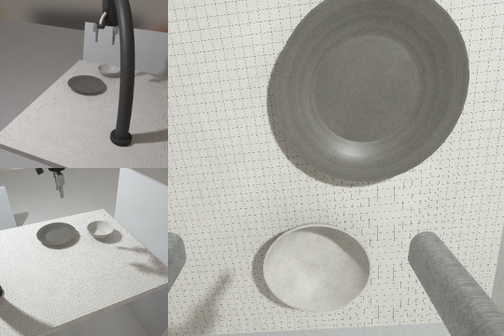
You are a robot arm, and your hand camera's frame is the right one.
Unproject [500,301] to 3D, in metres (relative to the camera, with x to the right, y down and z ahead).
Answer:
(0.833, 0.690, 1.613)

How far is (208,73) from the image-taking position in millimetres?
337

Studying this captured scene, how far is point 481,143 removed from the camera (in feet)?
1.339

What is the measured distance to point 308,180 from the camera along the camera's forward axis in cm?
40.2

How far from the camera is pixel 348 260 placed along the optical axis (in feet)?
1.451

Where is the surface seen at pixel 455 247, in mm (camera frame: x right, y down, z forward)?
(177, 121, 466)

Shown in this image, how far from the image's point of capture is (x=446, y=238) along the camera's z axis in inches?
18.05

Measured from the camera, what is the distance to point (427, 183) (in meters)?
0.422

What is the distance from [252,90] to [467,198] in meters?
0.332

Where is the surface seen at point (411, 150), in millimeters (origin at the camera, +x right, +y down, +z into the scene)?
(95, -22, 384)

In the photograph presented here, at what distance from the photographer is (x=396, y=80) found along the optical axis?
36.3cm

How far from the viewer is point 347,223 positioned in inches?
17.05

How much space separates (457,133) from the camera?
40.0 centimetres
